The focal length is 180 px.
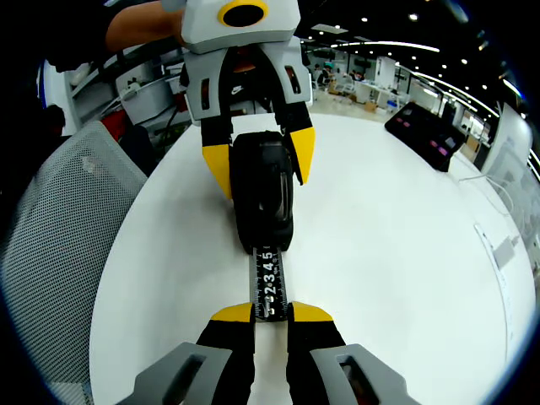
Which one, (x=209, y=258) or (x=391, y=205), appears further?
(x=391, y=205)

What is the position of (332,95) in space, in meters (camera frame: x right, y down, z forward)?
(1.456, -2.845, 3.376)

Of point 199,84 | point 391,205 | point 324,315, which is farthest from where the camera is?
point 391,205

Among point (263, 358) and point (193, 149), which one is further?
point (193, 149)

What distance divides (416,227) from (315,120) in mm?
346

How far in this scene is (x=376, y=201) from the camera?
0.651ft

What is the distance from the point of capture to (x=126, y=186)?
0.764 ft

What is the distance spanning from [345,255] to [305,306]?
0.079 meters

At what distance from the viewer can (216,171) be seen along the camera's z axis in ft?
0.441

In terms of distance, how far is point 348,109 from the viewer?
278.1cm

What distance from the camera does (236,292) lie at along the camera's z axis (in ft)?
0.445

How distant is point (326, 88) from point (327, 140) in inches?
175.34

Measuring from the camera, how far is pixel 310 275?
5.62 inches

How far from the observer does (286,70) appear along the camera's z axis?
105 millimetres

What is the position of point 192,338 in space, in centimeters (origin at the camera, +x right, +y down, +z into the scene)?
(-6.2, 9.7, 10.7)

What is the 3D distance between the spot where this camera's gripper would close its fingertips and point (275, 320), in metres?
0.018

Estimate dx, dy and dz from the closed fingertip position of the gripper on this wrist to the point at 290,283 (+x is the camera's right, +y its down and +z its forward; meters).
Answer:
(0.012, -0.006, 0.014)

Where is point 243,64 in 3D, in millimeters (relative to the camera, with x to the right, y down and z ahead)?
(-25, -136, 117)

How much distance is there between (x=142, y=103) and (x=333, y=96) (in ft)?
13.168

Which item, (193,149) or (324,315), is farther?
(193,149)

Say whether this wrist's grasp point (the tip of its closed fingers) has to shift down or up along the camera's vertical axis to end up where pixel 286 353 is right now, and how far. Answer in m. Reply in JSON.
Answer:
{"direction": "down", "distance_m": 0.038}

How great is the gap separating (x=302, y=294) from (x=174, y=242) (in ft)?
0.450

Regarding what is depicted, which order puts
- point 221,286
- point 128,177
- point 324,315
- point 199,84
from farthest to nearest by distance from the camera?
point 128,177 > point 221,286 > point 199,84 > point 324,315

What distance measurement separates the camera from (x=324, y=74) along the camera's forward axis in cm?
329.7

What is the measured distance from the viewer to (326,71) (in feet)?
10.725

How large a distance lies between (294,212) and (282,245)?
2.06 inches

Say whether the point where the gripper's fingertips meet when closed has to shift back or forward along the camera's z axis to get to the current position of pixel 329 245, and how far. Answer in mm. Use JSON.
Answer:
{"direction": "forward", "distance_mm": 36}
